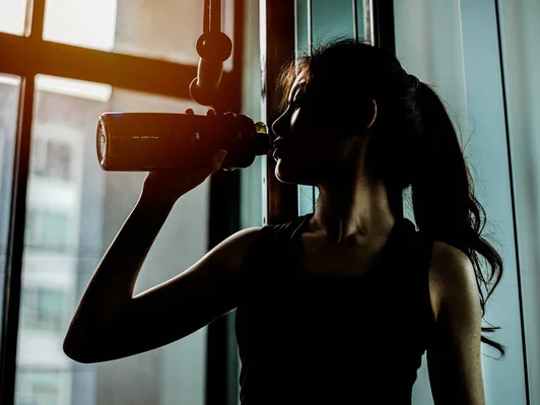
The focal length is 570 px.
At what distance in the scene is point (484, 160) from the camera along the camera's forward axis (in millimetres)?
931

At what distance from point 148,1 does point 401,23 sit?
0.84m

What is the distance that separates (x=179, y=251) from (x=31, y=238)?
0.41m

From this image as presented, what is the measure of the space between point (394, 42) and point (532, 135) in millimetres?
315

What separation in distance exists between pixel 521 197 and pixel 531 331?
198 mm

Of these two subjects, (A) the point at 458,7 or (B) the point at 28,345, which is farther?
(B) the point at 28,345

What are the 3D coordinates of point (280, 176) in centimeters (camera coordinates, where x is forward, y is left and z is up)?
(69, -1, 3)

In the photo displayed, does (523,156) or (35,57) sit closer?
(523,156)

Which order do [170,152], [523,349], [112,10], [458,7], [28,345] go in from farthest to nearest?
[112,10] > [28,345] > [458,7] > [523,349] > [170,152]

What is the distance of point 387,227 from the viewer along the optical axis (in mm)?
734

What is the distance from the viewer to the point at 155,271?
1569mm

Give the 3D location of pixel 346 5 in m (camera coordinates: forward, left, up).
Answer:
(1.10, -0.15, 0.38)

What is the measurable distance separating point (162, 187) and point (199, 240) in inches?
32.5

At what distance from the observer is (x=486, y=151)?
931 millimetres

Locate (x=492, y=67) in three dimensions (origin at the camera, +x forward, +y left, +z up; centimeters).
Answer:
(93, -36, 22)

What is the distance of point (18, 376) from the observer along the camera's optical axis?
120 cm

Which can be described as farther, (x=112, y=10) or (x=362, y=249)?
(x=112, y=10)

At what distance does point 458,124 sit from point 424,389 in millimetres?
443

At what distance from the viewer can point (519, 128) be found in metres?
0.89

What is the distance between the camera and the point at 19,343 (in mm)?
1201

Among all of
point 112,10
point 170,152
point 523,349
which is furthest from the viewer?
point 112,10

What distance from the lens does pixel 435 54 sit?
3.36 feet

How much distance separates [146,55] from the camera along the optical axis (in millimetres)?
1444
